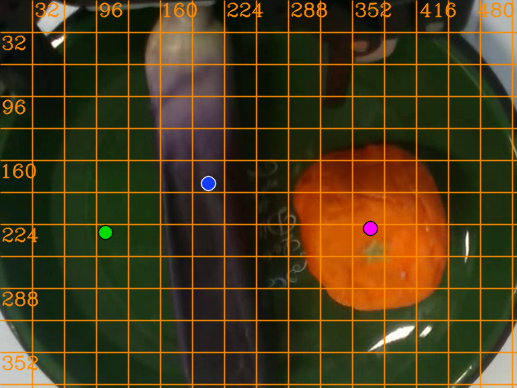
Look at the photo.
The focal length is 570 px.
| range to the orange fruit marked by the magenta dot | 8.0 inches |
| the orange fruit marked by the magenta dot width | 2.2 inches |
